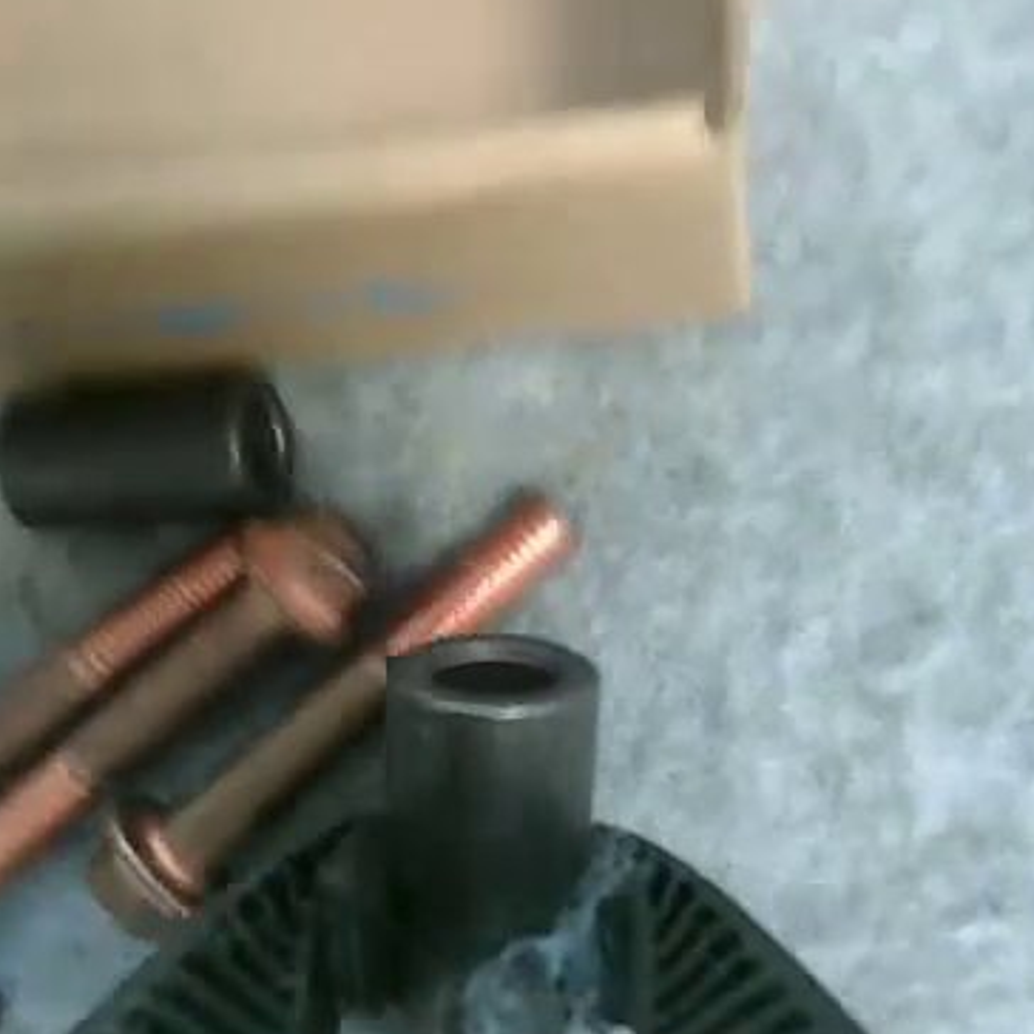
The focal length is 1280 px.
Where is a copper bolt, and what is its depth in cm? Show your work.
Location: (154, 867)
Endpoints: (108, 907), (537, 498)
Size in the image = sqrt((537 - 108)^2 + (907 - 498)^2) = 593 px
True size: about 7.6 cm
Distance from the camera = focal length * true size / size in the image = 1280 * 7.6 / 593 = 16.4 cm
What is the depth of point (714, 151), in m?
0.11
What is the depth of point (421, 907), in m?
0.11
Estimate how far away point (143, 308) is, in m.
0.14
